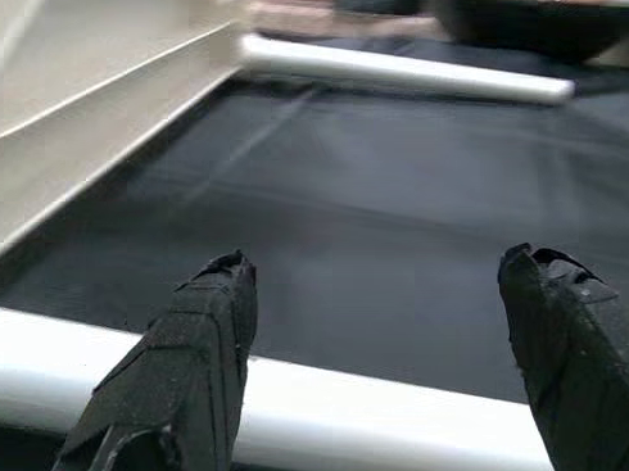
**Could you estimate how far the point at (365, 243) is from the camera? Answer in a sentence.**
It's 30.1 cm away.

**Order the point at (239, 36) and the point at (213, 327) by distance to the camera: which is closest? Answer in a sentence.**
The point at (213, 327) is the nearer one.

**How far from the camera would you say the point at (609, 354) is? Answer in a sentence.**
That's 6.7 cm.

